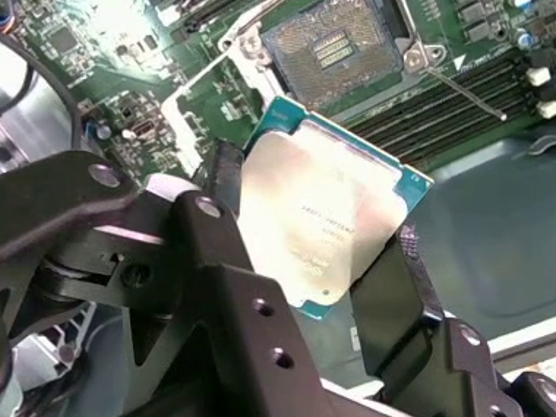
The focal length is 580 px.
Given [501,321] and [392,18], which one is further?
[392,18]

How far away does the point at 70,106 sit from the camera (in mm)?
312

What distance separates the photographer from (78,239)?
9.7 cm

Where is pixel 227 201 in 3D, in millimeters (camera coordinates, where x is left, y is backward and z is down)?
(11, -121, -1)

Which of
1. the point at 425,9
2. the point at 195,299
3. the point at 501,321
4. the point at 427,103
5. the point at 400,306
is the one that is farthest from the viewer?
the point at 427,103

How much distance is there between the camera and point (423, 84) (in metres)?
0.318

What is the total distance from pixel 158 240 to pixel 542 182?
24.6 centimetres

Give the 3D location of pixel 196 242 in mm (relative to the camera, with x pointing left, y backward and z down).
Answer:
(14, -98, 6)

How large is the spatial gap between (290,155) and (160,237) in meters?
0.045

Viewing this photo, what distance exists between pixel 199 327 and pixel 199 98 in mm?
252

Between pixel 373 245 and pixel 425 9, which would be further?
pixel 425 9

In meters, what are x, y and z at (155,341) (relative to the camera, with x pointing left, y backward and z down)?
(0.023, -0.105, 0.025)

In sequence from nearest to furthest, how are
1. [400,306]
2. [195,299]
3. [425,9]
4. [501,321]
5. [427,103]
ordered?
[195,299], [400,306], [501,321], [425,9], [427,103]

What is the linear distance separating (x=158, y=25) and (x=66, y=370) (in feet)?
0.652

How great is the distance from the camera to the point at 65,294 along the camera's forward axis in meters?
0.100

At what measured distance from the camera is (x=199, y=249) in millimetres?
97

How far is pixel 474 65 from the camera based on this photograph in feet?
1.027

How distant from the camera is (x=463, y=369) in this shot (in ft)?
0.350

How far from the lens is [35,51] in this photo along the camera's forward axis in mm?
310

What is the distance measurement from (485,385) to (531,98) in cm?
24.9

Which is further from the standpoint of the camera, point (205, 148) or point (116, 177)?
point (205, 148)

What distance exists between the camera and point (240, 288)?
3.41 inches

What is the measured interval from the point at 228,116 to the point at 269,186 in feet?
0.636
